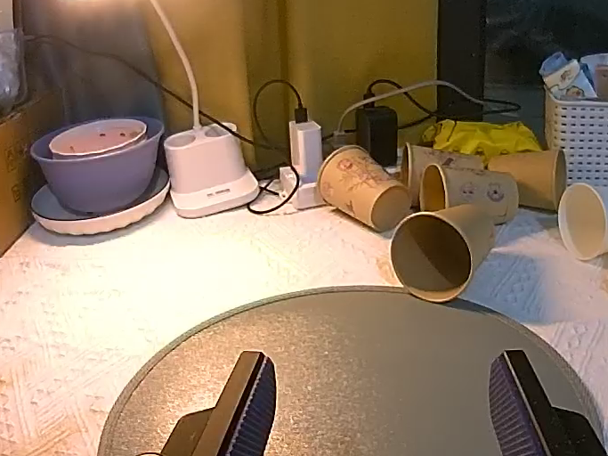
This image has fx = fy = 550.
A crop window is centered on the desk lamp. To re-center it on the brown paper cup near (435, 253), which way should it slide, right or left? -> right
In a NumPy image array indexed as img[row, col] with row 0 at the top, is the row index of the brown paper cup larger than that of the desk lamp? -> yes
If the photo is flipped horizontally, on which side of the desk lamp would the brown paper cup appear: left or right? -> left
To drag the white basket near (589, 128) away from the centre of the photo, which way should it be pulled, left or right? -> right
